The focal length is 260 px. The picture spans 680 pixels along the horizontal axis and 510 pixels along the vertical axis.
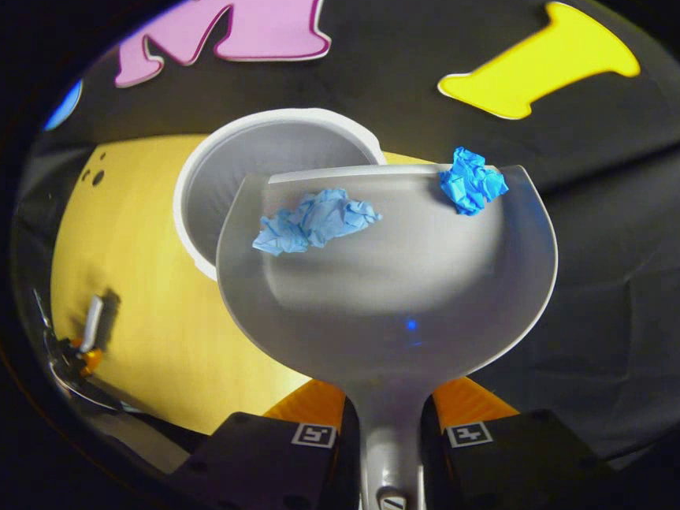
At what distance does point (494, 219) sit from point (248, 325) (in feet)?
0.549

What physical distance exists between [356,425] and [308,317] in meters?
0.083

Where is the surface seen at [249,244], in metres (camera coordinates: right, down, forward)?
(-0.060, -0.007, 0.159)

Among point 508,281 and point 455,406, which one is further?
point 508,281

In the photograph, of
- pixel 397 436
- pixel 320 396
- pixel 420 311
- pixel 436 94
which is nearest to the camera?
pixel 397 436

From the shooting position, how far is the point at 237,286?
0.445 ft

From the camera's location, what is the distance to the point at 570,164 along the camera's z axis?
0.311m

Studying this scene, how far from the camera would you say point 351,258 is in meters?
0.161

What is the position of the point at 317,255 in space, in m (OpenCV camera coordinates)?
(-0.015, 0.000, 0.165)

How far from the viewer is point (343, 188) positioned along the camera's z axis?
0.166 meters

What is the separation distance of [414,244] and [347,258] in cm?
4.4

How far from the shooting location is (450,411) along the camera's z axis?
0.075 m

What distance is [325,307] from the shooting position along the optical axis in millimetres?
153

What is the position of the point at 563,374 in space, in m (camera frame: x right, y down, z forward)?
(0.563, 0.371, 0.388)

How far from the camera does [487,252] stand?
14.2cm

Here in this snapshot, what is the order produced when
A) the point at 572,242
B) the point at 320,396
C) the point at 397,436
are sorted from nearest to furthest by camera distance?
the point at 397,436 < the point at 320,396 < the point at 572,242

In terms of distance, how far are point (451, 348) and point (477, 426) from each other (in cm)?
6.4

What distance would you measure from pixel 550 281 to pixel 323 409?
12.9cm

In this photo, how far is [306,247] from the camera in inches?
6.43

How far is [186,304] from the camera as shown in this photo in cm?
40.9

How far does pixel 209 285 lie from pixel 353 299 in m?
0.371

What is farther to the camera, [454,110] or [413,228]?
[454,110]
